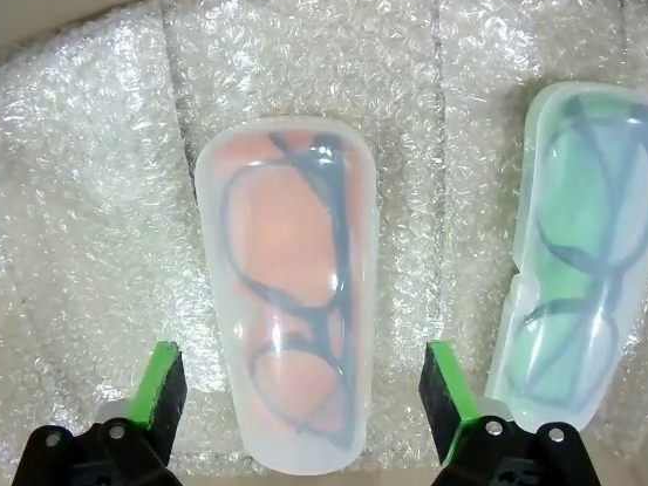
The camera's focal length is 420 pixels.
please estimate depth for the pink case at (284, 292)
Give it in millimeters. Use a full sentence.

The distance from the camera to the pink case at (284, 292) is 162 mm.

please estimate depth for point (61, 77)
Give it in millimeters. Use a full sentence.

The distance from the camera to point (61, 77) is 140 mm.

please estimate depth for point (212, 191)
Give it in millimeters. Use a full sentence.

The distance from the camera to point (212, 191) is 154 mm.

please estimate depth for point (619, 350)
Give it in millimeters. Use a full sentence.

The distance from the camera to point (619, 350) is 156 mm.

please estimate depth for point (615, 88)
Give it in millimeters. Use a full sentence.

The distance from the camera to point (615, 88) is 121 mm.

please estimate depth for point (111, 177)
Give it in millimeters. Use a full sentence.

The distance from the camera to point (111, 177) is 159 mm.

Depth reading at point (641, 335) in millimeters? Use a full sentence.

Seen from the camera, point (641, 335) lies at a depth of 168 mm.

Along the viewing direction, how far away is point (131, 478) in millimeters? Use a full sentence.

In this image, the depth of point (131, 478) is roughly 74 mm.

